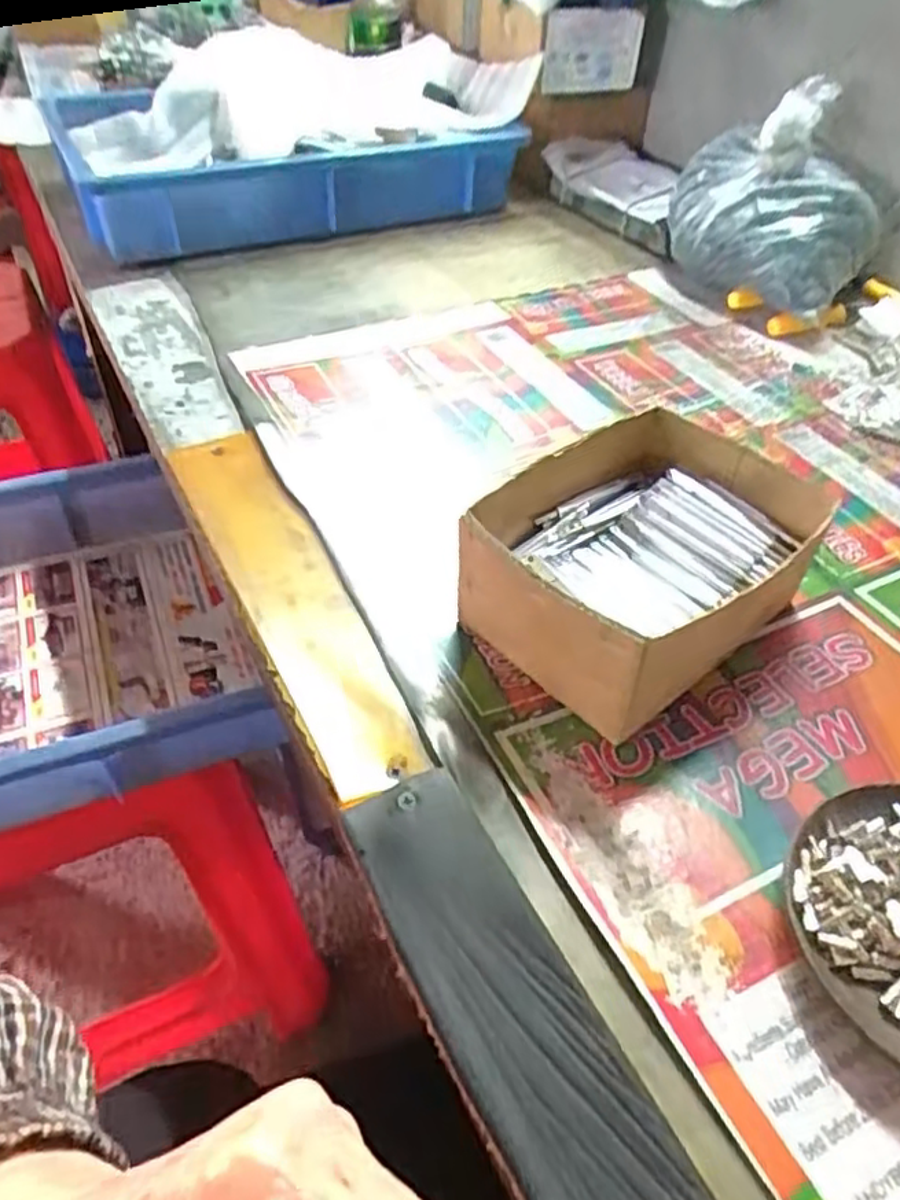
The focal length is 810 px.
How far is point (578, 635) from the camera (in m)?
0.365
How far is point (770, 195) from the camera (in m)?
0.582
